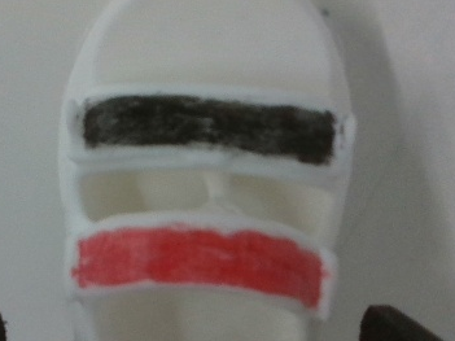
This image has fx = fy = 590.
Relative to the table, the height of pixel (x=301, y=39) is 3.5 cm.
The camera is 12.4 cm above the table.
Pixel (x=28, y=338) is 0.0 cm above the table.
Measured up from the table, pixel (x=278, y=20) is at 3.3 cm.
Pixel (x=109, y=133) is 4.7 cm above the table.
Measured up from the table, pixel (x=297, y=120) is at 4.6 cm.
